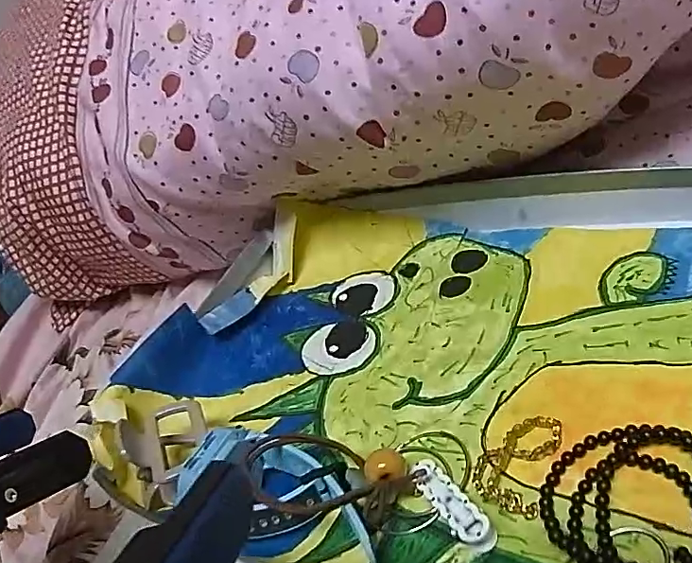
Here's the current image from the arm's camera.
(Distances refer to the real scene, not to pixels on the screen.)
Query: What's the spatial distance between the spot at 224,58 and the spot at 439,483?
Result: Roughly 11.0 inches in a straight line.
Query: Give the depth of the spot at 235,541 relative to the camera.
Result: Around 4.1 inches.
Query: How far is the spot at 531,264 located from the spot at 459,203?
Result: About 2.8 inches.
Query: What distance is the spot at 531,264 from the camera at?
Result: 12.5 inches from the camera.
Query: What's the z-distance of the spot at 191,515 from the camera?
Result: Close to 3.7 inches.
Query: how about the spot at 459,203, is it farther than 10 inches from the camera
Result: yes
